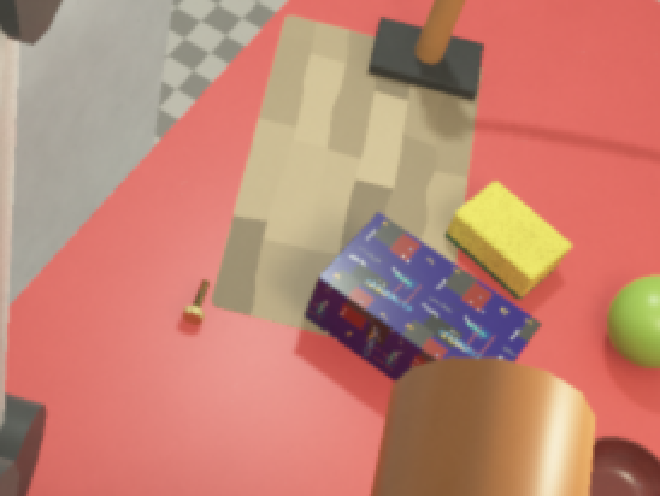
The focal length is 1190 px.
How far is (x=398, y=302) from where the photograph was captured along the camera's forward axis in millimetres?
993

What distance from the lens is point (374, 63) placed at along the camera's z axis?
1213mm

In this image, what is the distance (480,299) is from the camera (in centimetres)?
101.2

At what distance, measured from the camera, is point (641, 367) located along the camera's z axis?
1071mm

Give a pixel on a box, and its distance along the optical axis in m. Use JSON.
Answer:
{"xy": [413, 304], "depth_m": 0.995}

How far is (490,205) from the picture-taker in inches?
43.65

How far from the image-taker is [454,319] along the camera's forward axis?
99.5 centimetres

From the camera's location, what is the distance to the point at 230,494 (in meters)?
0.932

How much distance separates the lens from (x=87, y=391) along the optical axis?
37.68 inches

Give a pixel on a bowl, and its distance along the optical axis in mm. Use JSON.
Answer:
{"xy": [632, 485], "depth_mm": 1012}

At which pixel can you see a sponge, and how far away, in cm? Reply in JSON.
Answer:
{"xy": [507, 239], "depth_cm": 109.0}
